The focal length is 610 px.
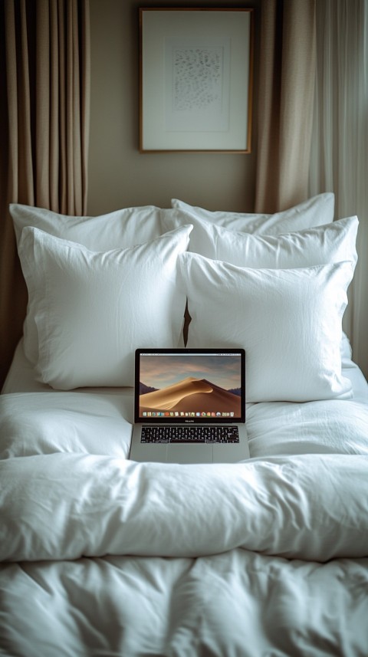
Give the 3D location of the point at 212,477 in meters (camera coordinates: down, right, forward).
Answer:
(0.32, 0.06, 1.33)

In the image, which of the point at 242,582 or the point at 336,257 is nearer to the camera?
the point at 242,582

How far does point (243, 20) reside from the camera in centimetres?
245

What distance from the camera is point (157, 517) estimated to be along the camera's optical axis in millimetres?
1233

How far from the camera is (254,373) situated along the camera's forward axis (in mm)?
1928

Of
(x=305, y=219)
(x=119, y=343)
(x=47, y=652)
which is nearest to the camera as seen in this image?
(x=47, y=652)

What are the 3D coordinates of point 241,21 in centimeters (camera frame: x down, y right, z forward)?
(-122, 23, 245)

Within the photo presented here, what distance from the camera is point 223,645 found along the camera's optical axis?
99 centimetres

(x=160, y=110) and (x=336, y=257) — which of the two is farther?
(x=160, y=110)

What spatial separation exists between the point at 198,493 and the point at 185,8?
6.48ft

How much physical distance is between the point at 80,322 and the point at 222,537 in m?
0.94

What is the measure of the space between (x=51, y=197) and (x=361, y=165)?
4.15ft

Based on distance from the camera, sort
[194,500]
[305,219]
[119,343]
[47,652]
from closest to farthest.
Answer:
1. [47,652]
2. [194,500]
3. [119,343]
4. [305,219]

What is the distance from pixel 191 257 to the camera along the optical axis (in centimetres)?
204

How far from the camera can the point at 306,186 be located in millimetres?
2520

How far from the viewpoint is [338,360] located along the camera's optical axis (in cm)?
199

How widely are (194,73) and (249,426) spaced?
1.47 metres

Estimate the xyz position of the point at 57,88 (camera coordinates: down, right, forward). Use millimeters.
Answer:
(-930, -492, 2379)

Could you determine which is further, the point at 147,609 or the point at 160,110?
the point at 160,110

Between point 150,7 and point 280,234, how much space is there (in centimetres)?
109

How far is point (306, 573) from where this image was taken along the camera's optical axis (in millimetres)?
1174

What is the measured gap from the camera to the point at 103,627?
1.05m

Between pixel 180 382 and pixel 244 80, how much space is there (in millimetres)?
1350
